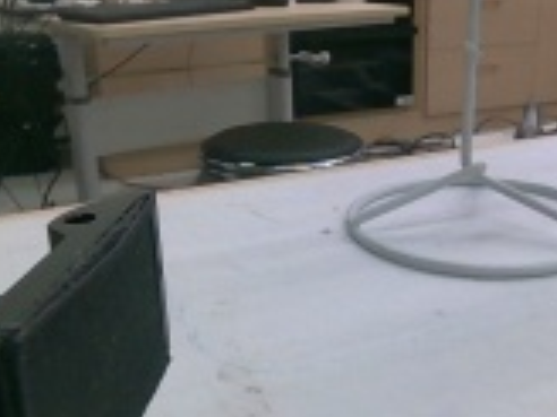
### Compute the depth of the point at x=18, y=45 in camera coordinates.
2540 mm

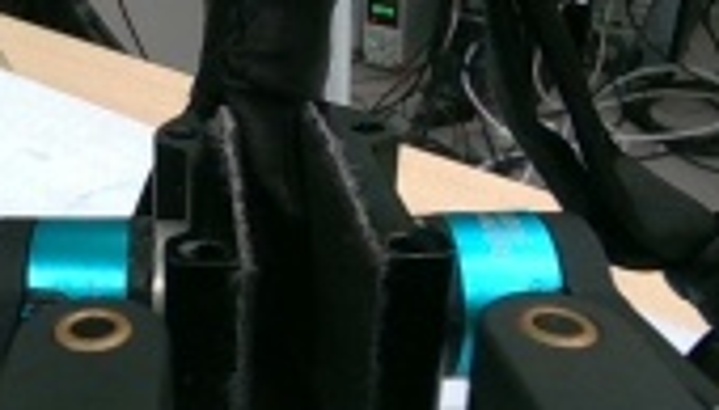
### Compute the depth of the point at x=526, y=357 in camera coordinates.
69 mm

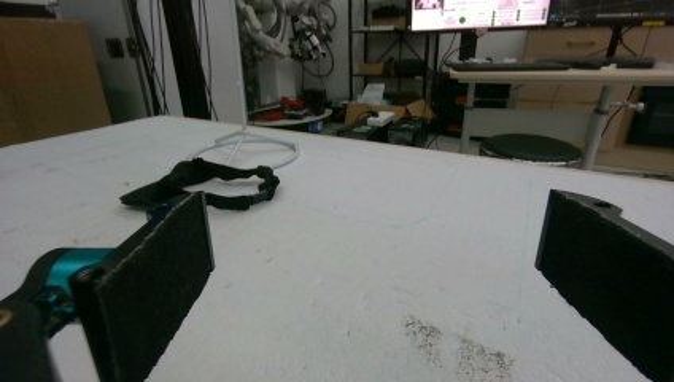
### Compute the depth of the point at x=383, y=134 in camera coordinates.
1820 mm

